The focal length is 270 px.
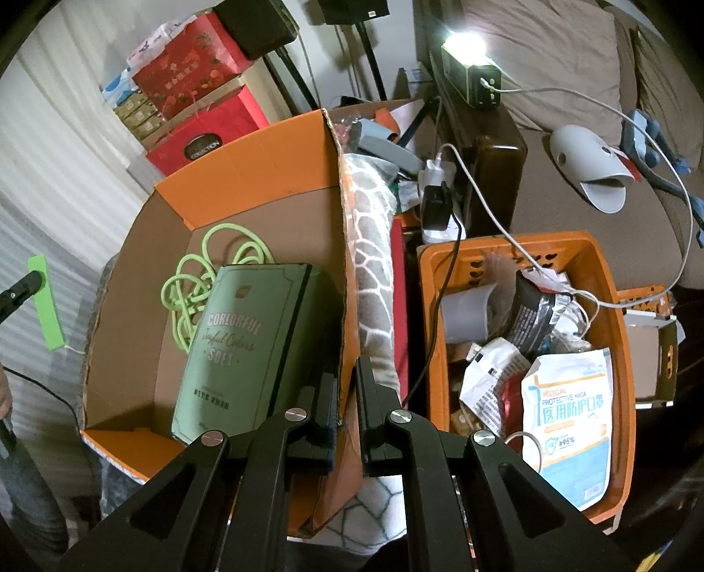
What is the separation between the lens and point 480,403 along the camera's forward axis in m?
0.216

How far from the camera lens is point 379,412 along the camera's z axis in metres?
0.083

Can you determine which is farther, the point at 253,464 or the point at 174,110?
the point at 174,110

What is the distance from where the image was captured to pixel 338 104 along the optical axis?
0.818 metres

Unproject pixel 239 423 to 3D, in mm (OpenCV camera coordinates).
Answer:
(-54, 66, 118)

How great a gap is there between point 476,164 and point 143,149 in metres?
0.884

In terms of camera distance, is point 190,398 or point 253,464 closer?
point 253,464

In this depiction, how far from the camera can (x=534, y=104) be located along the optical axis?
0.426 m

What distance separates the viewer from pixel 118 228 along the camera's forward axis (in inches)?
20.12

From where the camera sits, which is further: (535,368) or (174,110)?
(174,110)

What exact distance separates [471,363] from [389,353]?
0.094 metres

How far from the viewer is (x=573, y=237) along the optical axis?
238 mm

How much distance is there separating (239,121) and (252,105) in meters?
0.051

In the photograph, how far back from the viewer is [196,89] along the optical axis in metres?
0.471

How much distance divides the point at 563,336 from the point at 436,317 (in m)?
0.164

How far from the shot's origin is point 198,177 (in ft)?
0.857

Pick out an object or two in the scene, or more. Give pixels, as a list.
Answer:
- orange plastic basket [621,379]
- light green cable [207,273]
- green strip [44,304]

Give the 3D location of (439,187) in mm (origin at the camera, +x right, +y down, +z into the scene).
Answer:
(143, -161, 377)
